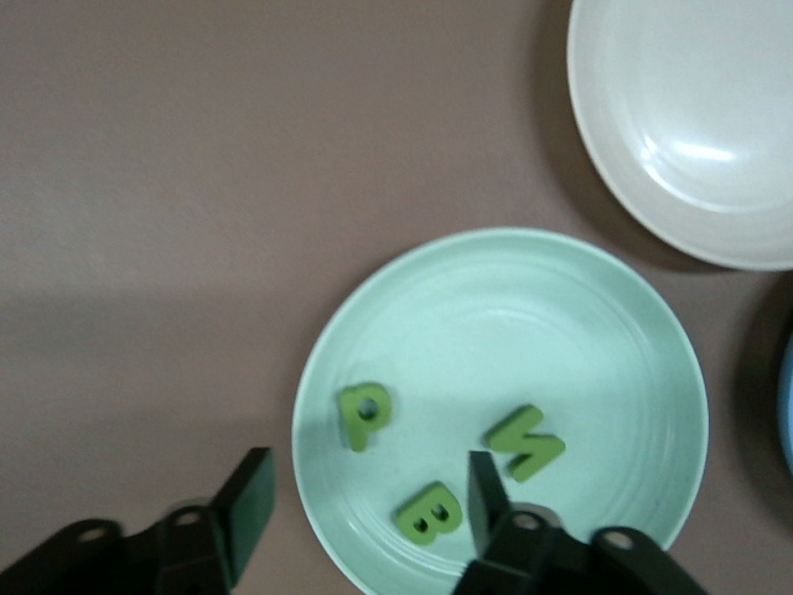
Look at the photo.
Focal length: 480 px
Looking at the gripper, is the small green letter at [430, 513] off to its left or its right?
right
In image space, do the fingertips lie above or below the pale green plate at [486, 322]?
Below.
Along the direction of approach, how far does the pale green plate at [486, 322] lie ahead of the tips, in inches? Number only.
3.0
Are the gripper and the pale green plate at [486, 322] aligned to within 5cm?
Nope.
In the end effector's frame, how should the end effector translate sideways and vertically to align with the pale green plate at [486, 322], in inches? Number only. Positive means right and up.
[2.1, 1.8]
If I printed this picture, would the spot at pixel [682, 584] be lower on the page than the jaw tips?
Yep.
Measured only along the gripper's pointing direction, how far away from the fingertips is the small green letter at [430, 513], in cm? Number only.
6.8
